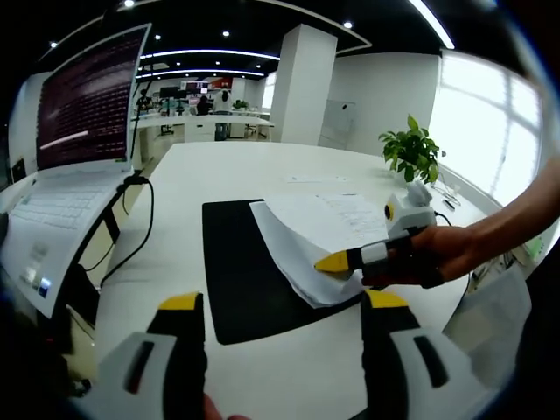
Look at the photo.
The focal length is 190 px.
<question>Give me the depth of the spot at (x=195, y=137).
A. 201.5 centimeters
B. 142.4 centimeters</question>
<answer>A.</answer>
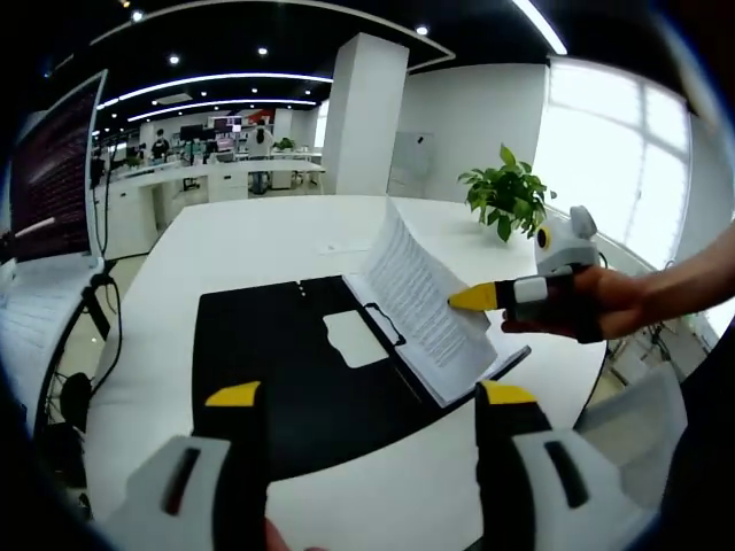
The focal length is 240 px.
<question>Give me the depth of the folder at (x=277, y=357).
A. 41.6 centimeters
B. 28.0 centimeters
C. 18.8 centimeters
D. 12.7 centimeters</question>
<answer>B.</answer>
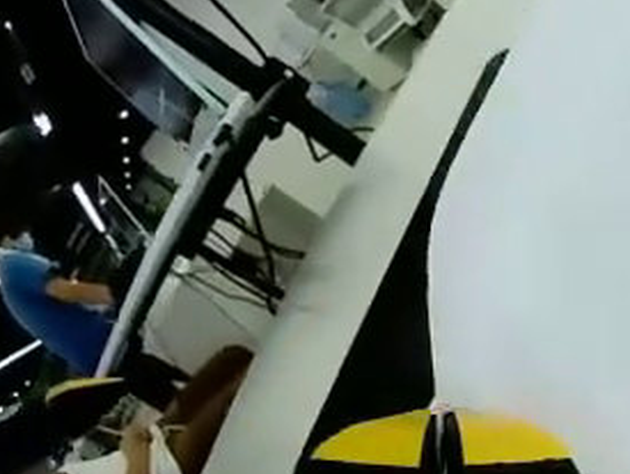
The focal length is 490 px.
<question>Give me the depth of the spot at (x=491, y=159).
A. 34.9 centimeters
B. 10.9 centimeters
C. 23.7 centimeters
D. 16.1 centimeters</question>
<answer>C.</answer>
